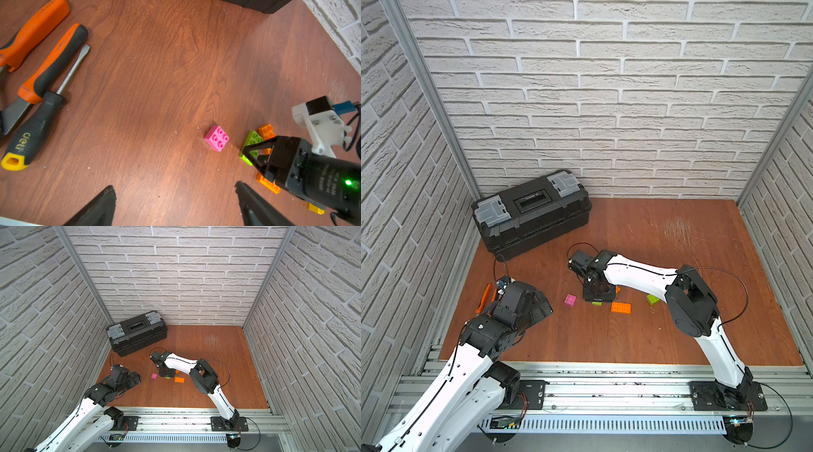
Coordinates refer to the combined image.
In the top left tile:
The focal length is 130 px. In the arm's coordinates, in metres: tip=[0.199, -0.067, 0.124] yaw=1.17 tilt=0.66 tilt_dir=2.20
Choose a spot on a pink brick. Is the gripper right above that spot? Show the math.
Pink brick: pixel (216, 138)
Going straight down, the gripper lands at: (150, 156)
Gap right in the image ≈ 0.112 m
Gap up in the image ≈ 0.025 m
Image right, in the arm's axes = (cos(yaw), sin(yaw)) = (cos(1.17), sin(1.17)) = (0.390, 0.921)
Image up, in the arm's axes = (-sin(yaw), cos(yaw)) = (-0.921, 0.390)
Move = gap right · image right + gap up · image up = 0.112 · (0.390, 0.921) + 0.025 · (-0.921, 0.390) = (0.021, 0.113) m
Goal = tip + move = (0.199, -0.067) + (0.021, 0.113) = (0.220, 0.046) m
Distance to move = √(0.021² + 0.113²) = 0.115 m
Lined up (within 0.02 m)? 0.115 ≥ 0.02, so no
